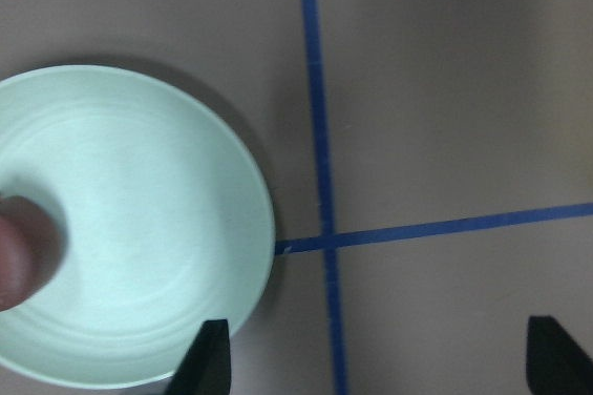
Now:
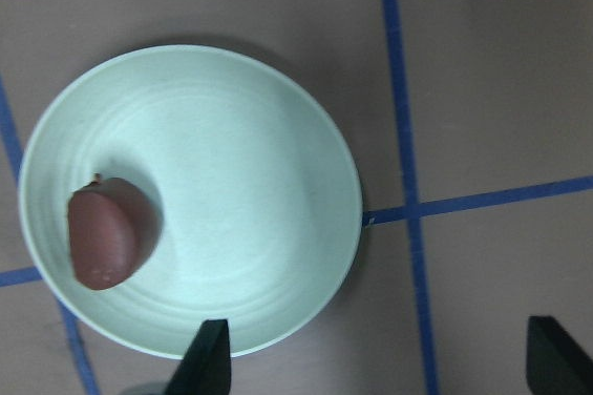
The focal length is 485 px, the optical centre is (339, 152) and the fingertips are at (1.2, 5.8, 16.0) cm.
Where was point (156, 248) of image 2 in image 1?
[58, 271]
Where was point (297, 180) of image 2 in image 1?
[212, 205]
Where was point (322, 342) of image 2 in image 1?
[232, 372]
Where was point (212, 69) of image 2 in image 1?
[127, 91]
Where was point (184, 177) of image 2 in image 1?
[93, 198]
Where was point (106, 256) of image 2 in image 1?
[0, 278]
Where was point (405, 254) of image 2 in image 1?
[320, 284]
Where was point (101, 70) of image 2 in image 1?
[7, 85]
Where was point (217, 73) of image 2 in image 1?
[133, 95]
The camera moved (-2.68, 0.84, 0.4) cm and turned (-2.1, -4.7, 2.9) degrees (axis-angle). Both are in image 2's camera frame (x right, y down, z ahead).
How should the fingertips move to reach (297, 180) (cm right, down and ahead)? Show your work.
Match in image 1: (212, 205)
Lens distortion: small
Corrected for the turn = (212, 205) rotated by (2.1, 4.7, -2.9) degrees = (256, 192)
Shift in x = 256 - 297 = -41 px
Pixels from centre = 256 - 339 = -83 px
Depth = (focal length * move right - pixels from centre * move ahead) / shift = (485 * (-2.68) - (-83) * 0.4) / (-41) = (-1299.8 - (-33.2)) / (-41) = -1266.6 / (-41) = 30.9 cm
Right of the camera = (x - centre x) * depth / focal length = (297 - 339) * 30.9 / 485 = -2.7 cm
Down from the camera = (y - centre y) * depth / focal length = (180 - 152) * 30.9 / 485 = 1.8 cm
Offset = (right, down, depth) - fingertips = (-2.7, 1.8, 30.9) - (1.2, 5.8, 16.0) = (-3.9, -4.0, 14.9) cm
Would closing now pinch that exact spot? no
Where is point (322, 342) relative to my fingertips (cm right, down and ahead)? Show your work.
Match in image 1: (232, 372)
Lens distortion: small
Corrected for the turn = (232, 372) rotated by (2.1, 4.7, -2.9) degrees = (285, 352)
Shift in x = 285 - 322 = -37 px
Pixels from centre = 285 - 339 = -54 px
Depth = (focal length * move right - pixels from centre * move ahead) / shift = (485 * (-2.68) - (-54) * 0.4) / (-37) = (-1299.8 - (-21.6)) / (-37) = -1278.2 / (-37) = 34.5 cm
Right of the camera = (x - centre x) * depth / focal length = (322 - 339) * 34.5 / 485 = -1.2 cm
Down from the camera = (y - centre y) * depth / focal length = (342 - 152) * 34.5 / 485 = 13.5 cm
Offset = (right, down, depth) - fingertips = (-1.2, 13.5, 34.5) - (1.2, 5.8, 16.0) = (-2.4, 7.7, 18.5) cm
Would closing now pinch that exact spot? no
